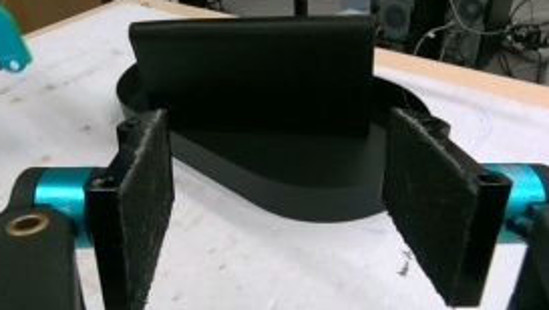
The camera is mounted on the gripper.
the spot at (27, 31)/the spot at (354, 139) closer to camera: The spot at (354, 139)
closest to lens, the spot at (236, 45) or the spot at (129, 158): The spot at (129, 158)
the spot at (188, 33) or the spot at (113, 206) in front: The spot at (113, 206)
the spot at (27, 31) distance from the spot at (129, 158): 193.4 centimeters
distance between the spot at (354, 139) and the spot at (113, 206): 29.6 centimeters
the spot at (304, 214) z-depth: 28.3 centimeters
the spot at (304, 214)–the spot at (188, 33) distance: 16.1 centimeters
